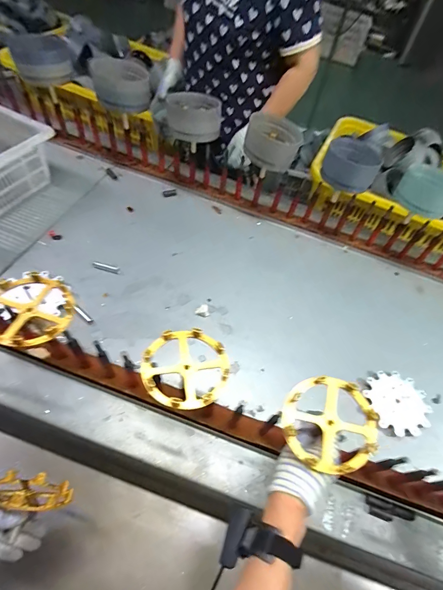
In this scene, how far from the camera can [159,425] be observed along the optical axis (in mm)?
558

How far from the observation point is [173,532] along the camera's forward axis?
0.576 metres

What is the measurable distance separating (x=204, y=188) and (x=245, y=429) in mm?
739

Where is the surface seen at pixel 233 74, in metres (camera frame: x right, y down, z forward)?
(0.046, -0.656, 1.076)

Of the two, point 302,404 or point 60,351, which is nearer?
point 302,404

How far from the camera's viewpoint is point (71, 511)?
0.597 metres

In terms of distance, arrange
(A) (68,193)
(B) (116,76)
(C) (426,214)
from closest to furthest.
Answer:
(C) (426,214), (B) (116,76), (A) (68,193)

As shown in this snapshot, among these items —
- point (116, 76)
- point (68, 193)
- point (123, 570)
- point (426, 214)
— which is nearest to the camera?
point (123, 570)

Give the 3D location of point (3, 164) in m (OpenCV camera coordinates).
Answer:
(-0.505, -0.288, 0.812)

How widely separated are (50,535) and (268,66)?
54.31 inches

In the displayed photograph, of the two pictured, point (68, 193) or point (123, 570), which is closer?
point (123, 570)

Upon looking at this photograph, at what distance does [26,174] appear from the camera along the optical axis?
88.9cm

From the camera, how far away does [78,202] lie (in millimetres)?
947

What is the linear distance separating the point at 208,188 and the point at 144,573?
3.260 feet

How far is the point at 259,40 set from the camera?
1012mm

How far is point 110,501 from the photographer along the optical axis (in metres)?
0.611

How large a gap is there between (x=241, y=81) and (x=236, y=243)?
561 mm

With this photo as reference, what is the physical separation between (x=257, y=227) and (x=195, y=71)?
0.560m

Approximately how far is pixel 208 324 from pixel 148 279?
0.651 feet

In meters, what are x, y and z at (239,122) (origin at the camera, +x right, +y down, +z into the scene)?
(0.073, -0.584, 1.199)

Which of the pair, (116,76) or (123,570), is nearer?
(123,570)

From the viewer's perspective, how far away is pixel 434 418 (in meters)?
0.622

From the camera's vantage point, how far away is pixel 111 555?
1.820ft
